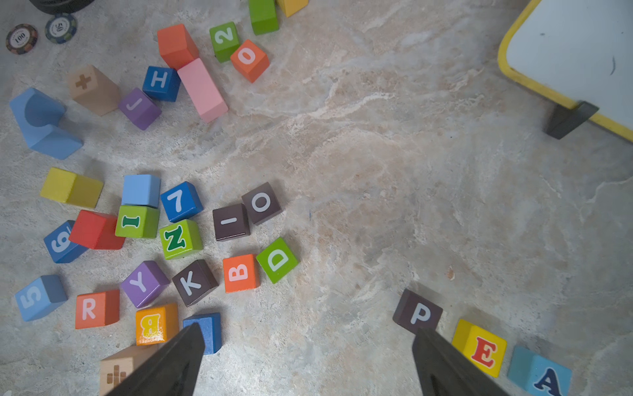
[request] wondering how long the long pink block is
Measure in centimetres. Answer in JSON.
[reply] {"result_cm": 6.5}
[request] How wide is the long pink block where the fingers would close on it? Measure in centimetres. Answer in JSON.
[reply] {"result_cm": 3.0}
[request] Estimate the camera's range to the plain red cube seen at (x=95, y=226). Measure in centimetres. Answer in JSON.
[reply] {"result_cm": 21.2}
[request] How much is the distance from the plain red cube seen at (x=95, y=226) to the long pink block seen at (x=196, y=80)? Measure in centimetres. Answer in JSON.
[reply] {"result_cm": 17.2}
